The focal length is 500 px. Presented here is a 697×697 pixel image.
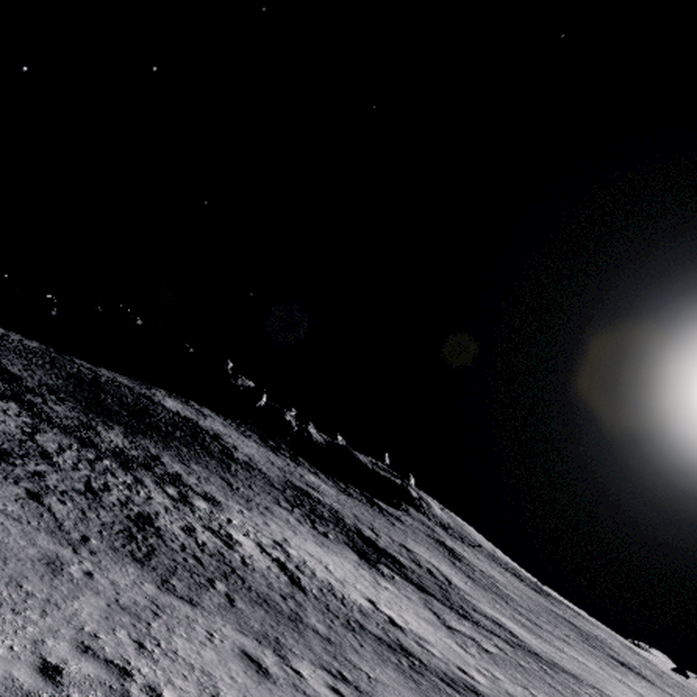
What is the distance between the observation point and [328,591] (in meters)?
18.3

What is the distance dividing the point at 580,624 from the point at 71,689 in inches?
2516

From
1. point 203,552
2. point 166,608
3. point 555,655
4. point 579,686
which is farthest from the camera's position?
point 555,655

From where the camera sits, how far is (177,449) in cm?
3192

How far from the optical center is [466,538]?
230 feet

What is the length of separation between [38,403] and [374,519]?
2827 centimetres

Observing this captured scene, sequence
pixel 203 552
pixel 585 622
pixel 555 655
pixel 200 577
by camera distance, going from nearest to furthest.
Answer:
pixel 200 577 → pixel 203 552 → pixel 555 655 → pixel 585 622

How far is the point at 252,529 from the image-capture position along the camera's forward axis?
22.2 meters

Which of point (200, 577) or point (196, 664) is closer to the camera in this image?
point (196, 664)

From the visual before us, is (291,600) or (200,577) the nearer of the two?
(200,577)

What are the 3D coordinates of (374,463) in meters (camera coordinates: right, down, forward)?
(4.40, 18.18, 78.58)

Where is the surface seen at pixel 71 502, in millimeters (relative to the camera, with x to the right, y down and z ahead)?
(-7425, 4196, 14252)

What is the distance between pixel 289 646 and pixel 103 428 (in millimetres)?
20616

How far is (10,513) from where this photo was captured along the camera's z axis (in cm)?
1158

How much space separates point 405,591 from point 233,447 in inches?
789

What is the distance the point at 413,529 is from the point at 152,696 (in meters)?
48.8

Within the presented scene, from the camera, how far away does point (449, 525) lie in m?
69.6

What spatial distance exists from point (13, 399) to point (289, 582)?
56.0 ft

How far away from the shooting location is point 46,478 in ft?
50.3

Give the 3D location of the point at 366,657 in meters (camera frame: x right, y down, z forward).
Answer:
(0.53, 8.10, 13.21)

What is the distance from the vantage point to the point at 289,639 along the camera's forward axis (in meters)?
11.8

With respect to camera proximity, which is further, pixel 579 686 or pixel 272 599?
pixel 579 686

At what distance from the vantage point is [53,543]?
11007 mm
